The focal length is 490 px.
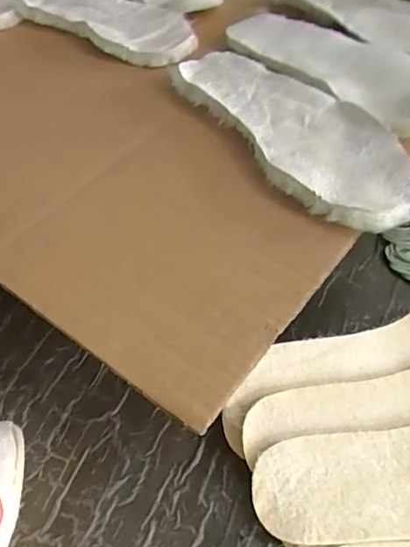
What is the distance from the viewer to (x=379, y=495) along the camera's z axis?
1.058 ft

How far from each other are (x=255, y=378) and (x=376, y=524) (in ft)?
0.387

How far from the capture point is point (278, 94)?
438 millimetres

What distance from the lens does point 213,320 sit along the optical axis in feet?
1.054

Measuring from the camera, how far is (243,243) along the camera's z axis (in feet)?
1.170

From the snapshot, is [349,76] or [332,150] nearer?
[332,150]

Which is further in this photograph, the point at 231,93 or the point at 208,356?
the point at 231,93

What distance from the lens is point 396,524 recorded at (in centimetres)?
31.5

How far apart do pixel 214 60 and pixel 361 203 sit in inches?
9.59

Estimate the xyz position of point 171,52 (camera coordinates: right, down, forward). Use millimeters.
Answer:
(-36, -238, 523)

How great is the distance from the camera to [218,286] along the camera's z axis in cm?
33.7

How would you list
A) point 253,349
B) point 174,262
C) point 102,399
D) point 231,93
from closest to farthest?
point 253,349, point 174,262, point 102,399, point 231,93

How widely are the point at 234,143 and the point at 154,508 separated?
0.295 m

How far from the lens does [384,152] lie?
0.370m

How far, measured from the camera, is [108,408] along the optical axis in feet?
1.283

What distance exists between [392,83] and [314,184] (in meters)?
0.150

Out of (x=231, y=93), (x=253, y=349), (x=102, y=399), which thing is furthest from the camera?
(x=231, y=93)

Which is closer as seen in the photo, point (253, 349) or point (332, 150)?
point (253, 349)

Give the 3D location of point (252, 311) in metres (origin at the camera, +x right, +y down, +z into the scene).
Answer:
(0.031, 0.024, 0.321)

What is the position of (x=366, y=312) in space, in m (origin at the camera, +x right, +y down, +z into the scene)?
(0.143, 0.034, 0.438)

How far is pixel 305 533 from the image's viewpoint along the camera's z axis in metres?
0.316

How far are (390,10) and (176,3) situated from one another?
0.241 meters

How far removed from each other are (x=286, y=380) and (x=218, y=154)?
19.5 centimetres
